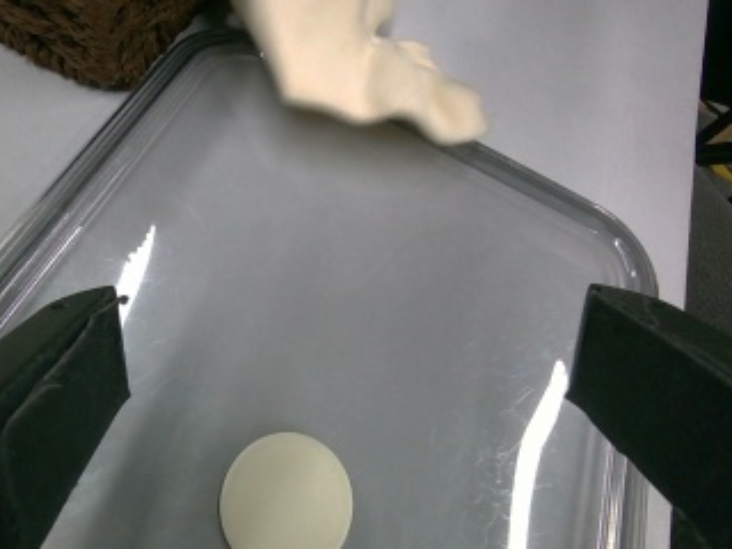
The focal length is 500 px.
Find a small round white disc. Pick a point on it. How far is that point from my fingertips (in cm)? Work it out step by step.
Where the fingertips would meet: pixel (342, 307), depth ≈ 11.4 cm
Small round white disc: pixel (287, 495), depth ≈ 12.9 cm
Forward = object depth − fingertip depth = 12.9 − 11.4 = 1.5 cm
Right of the fingertips ≈ -1.3 cm
Down from the fingertips ≈ 5.0 cm
Distance = √(forward² + right² + down²) = √(1.5² + (-1.3)² + 5.0²) = 5.4 cm
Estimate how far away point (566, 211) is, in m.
0.199
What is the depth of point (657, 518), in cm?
15.7
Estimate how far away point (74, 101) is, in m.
0.167
